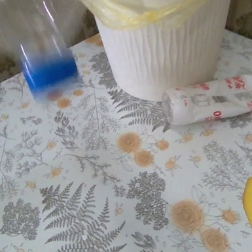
Lining my fingers up with the red-capped bottle at (223, 98) takes a sideways move of 19.0 cm to the right.
Only counting the approach direction, the red-capped bottle at (223, 98) is forward of the fingertip plane by 32.3 cm.
